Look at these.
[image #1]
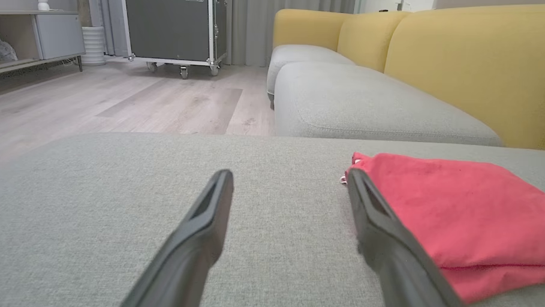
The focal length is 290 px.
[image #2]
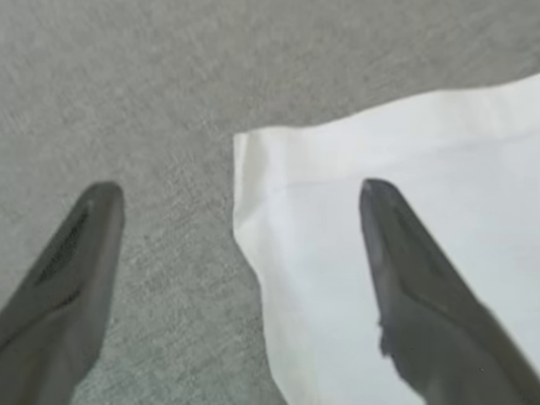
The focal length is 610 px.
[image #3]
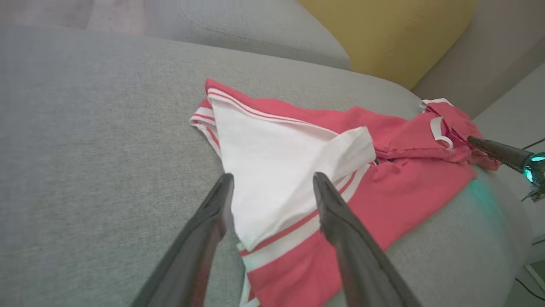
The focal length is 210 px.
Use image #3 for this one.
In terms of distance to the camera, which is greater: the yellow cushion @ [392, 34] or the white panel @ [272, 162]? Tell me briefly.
The yellow cushion, by depth.
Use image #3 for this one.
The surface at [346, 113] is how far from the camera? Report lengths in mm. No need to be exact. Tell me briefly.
Around 255 millimeters.
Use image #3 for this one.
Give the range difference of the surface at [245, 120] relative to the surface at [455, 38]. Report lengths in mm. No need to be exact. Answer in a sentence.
That's about -470 millimeters.
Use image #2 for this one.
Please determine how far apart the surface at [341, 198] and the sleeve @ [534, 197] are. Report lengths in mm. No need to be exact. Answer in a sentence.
I get 51 millimeters.
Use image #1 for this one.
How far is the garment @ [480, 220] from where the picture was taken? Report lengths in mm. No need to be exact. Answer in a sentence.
Its depth is about 238 millimeters.
